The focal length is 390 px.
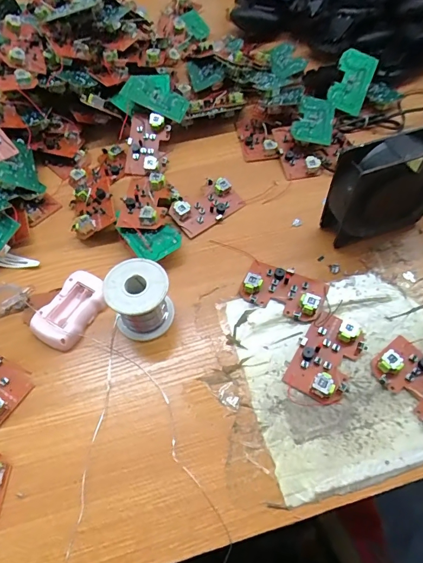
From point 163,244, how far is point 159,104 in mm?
235

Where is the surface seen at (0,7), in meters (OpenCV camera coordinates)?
(-0.332, -0.431, 0.619)

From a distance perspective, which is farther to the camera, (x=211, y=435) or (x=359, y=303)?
(x=359, y=303)

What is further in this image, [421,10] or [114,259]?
[421,10]

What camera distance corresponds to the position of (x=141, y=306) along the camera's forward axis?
37.2 cm

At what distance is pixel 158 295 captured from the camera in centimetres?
37.8

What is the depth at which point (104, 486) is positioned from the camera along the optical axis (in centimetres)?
34.6

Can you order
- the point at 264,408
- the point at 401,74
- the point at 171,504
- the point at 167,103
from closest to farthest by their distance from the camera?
the point at 171,504
the point at 264,408
the point at 167,103
the point at 401,74

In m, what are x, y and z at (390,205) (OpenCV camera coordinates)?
(0.206, -0.087, 0.453)

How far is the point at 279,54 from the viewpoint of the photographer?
2.254 feet

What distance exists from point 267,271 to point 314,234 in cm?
8.8

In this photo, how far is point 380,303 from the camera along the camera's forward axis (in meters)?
0.433

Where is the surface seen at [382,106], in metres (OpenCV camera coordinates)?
(0.269, -0.276, 0.622)

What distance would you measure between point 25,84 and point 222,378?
472 millimetres

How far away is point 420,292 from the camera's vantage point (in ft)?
1.450

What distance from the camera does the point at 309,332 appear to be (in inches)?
16.26

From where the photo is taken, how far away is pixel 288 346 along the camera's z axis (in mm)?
410

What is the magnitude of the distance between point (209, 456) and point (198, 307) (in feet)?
0.508

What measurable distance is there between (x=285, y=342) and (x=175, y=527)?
196 millimetres

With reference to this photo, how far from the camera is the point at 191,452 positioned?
358mm

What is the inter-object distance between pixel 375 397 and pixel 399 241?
0.206 metres

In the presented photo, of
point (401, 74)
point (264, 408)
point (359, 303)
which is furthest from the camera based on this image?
point (401, 74)

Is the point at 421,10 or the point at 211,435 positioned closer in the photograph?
the point at 211,435
